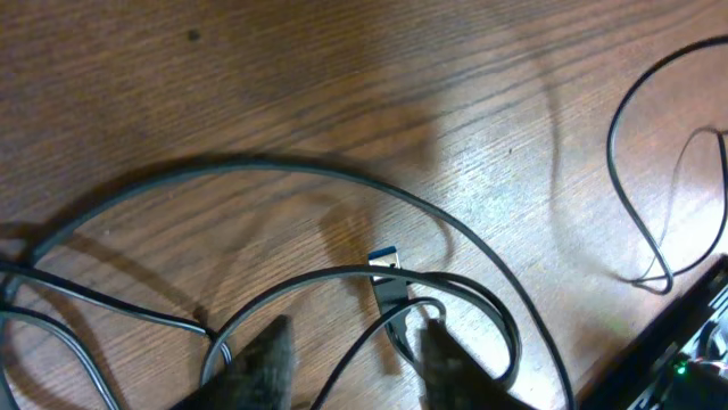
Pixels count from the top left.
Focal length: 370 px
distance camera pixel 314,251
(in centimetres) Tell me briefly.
Its depth is about 15.3 cm.
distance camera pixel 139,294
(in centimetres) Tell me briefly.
Its depth is about 12.3 cm.
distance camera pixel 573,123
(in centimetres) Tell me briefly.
Its depth is about 21.9 cm.
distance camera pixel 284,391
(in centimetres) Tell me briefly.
Its depth is about 8.3 cm.
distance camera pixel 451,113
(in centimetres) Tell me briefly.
Its depth is about 16.9 cm.
